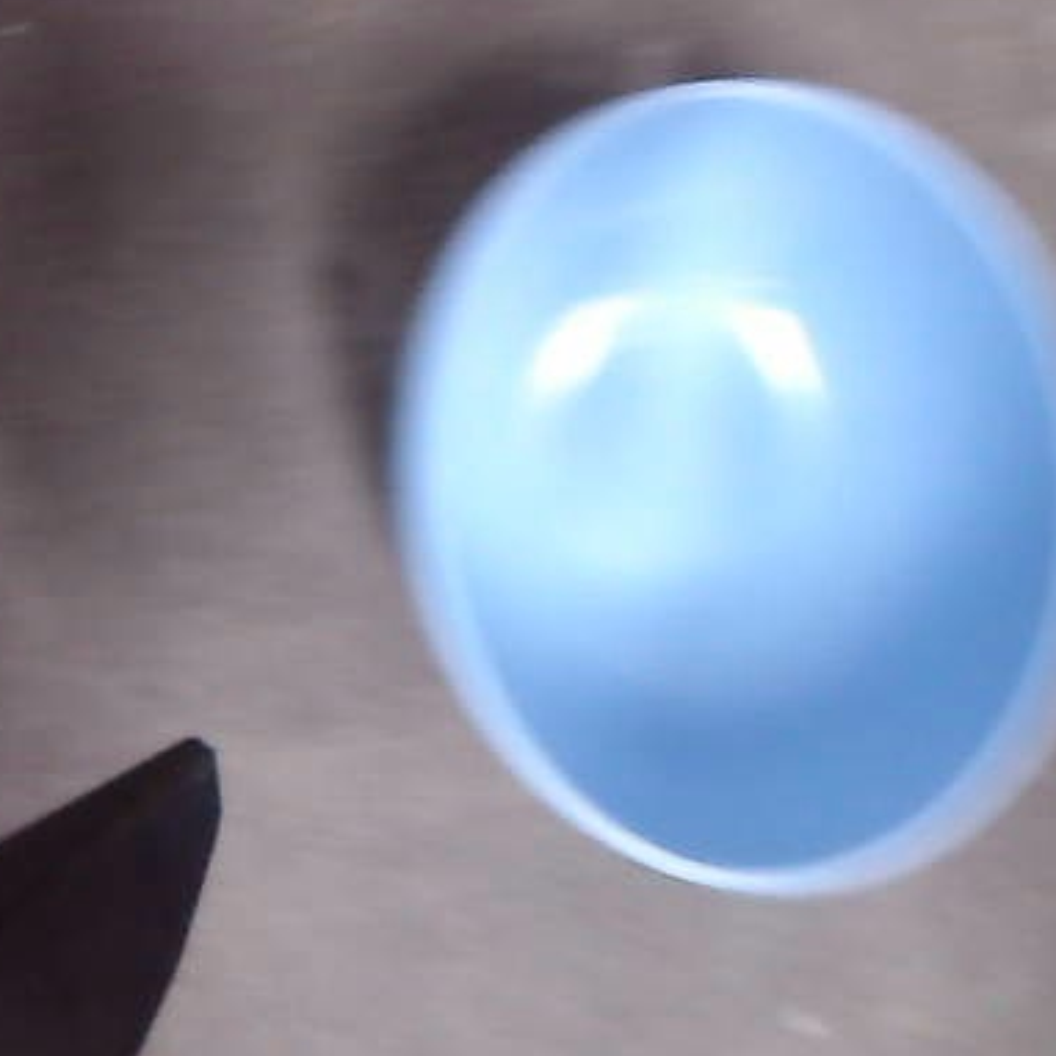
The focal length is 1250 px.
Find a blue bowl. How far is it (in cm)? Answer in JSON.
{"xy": [756, 463], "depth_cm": 26.5}
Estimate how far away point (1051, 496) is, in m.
0.248
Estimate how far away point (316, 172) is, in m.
0.233
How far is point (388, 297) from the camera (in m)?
0.239
